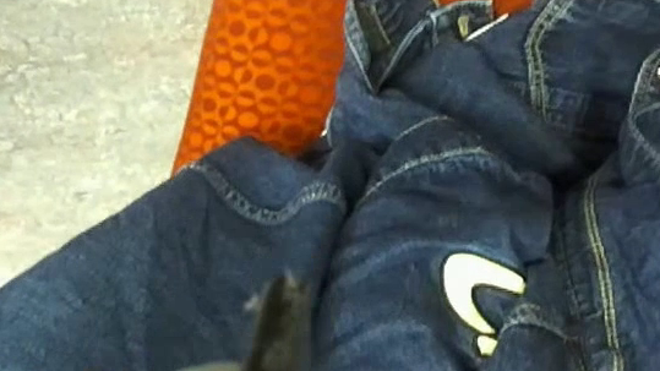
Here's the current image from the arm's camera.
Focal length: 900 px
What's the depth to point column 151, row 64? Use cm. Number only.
123.4
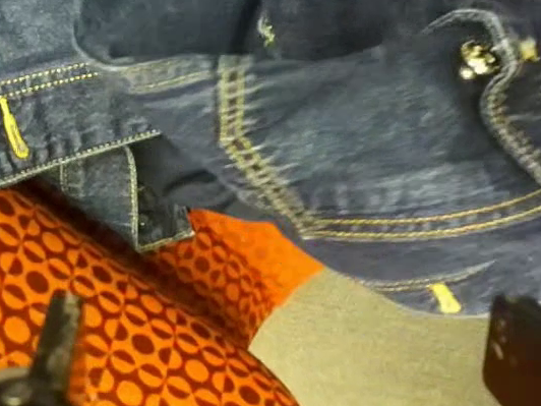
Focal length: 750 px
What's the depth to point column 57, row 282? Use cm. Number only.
33.7
